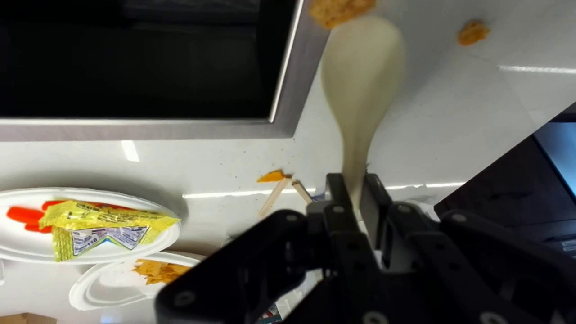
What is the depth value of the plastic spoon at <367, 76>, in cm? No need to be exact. 15 cm
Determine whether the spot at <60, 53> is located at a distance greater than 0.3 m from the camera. No
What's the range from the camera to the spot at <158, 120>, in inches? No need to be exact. 7 in
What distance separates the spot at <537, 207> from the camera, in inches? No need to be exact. 61 in
